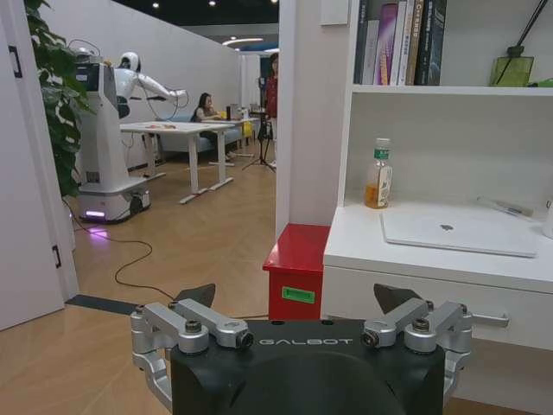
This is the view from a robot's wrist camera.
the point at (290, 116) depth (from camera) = 1202 mm
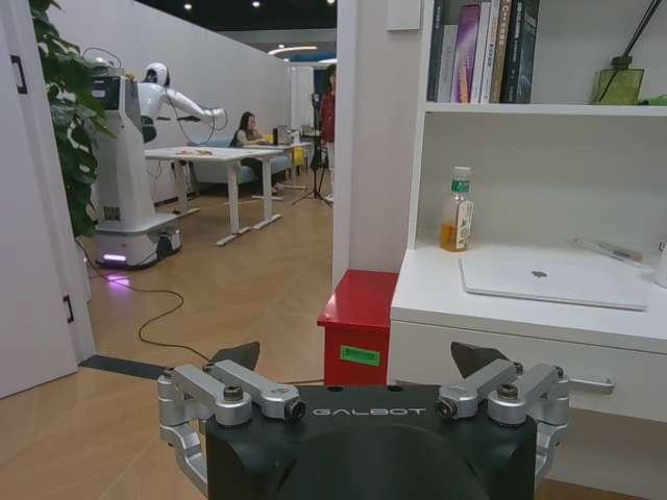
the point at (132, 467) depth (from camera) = 1284 mm
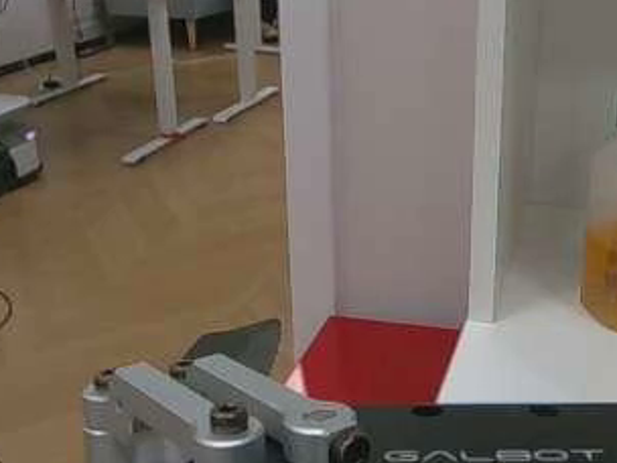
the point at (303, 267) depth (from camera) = 902 mm
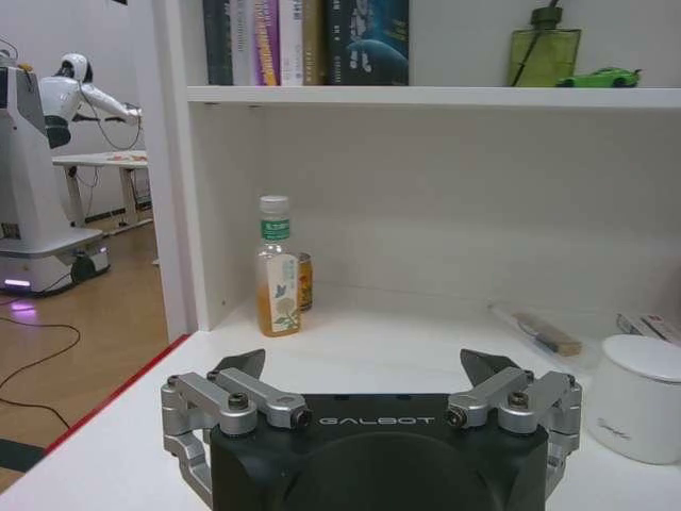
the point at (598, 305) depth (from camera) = 711 mm
